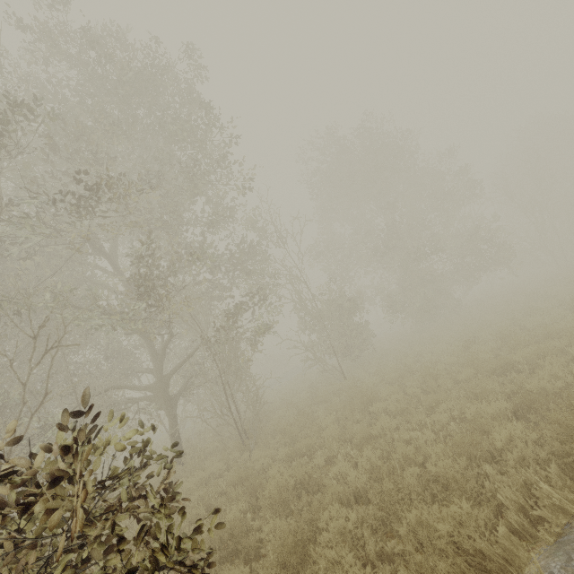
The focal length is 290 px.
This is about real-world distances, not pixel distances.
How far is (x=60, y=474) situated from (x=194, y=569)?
4.04ft

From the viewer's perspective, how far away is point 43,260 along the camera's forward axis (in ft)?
35.2

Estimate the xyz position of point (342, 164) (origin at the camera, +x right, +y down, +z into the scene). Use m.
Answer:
(4.92, -10.92, 25.61)

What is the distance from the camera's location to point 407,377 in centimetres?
1120

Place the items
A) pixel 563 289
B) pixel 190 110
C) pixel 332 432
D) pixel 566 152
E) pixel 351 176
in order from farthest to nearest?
pixel 566 152 > pixel 351 176 > pixel 563 289 > pixel 190 110 > pixel 332 432

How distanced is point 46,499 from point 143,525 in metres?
0.91

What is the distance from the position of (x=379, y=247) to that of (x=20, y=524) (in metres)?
23.3

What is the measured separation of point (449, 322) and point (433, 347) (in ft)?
23.4

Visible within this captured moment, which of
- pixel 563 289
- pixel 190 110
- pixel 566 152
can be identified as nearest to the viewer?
pixel 190 110

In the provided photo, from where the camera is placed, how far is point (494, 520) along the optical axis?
3.55 meters

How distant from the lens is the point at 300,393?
17.2m

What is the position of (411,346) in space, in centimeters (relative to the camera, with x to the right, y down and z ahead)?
(690, 332, 1595)

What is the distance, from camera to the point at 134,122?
11570 mm

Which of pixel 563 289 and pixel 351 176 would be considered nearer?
pixel 563 289

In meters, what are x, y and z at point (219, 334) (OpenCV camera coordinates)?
(-2.70, 1.92, 11.46)

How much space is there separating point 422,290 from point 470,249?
14.8 ft

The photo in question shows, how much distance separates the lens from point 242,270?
14.5 meters

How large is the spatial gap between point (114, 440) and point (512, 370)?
916 cm

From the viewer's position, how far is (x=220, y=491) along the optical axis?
780cm

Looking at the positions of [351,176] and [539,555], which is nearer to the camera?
[539,555]

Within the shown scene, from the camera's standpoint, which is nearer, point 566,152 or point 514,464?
point 514,464

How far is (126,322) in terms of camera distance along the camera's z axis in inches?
383

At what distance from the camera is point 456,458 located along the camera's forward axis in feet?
16.2
